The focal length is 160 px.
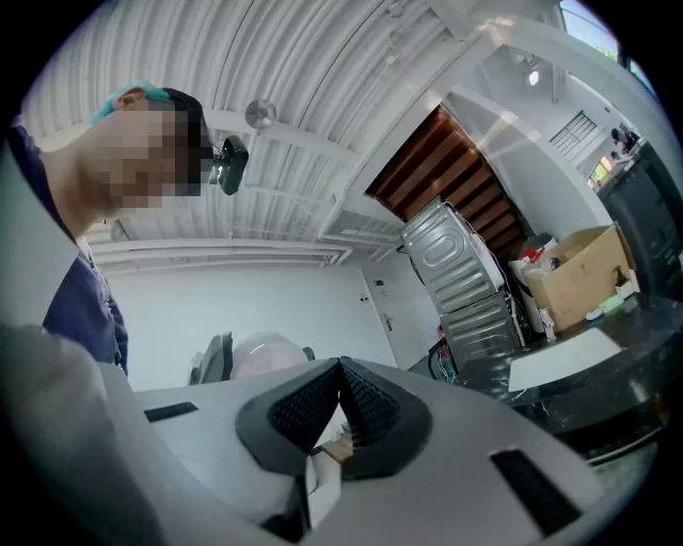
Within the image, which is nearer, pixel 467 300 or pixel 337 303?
pixel 467 300

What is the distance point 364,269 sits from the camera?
3153mm

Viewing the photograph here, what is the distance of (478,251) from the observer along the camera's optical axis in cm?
93.7

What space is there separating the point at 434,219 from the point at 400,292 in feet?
8.006

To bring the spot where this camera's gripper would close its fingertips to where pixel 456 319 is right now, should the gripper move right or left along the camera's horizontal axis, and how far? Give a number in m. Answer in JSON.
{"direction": "right", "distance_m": 0.849}

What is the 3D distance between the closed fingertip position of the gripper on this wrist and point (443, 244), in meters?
1.278

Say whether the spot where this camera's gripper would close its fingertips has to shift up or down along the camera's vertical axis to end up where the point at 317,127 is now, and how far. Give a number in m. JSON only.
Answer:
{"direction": "up", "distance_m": 1.347}

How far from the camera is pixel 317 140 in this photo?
111.6 cm

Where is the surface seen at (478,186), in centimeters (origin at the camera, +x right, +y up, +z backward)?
(156.3, 103.1, -137.8)

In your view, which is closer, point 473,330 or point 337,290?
point 473,330

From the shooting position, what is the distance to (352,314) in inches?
98.25

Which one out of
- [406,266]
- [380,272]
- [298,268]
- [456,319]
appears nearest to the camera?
[456,319]

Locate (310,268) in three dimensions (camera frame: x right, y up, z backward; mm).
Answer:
(-514, 116, -2505)

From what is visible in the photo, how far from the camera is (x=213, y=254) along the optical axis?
1.548m

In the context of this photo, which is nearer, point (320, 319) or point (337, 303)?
point (320, 319)

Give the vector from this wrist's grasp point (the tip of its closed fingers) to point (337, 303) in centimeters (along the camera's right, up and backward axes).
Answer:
(-6.7, -37.7, -234.1)

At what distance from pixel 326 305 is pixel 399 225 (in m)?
1.731

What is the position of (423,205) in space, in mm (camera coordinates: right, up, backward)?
(996, 871, -1778)

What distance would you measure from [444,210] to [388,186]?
35.18 inches

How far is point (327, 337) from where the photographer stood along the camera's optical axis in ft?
6.876

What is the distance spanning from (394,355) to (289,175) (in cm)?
296.7

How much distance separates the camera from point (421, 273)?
124.9 centimetres

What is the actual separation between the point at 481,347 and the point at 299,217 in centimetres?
231.0

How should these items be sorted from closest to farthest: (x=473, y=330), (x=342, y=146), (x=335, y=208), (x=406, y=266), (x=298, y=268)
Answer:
(x=473, y=330) < (x=342, y=146) < (x=335, y=208) < (x=298, y=268) < (x=406, y=266)

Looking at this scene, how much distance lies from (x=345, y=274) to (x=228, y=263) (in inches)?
71.45

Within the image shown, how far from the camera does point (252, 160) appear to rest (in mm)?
1155

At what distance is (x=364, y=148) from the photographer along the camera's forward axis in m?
1.274
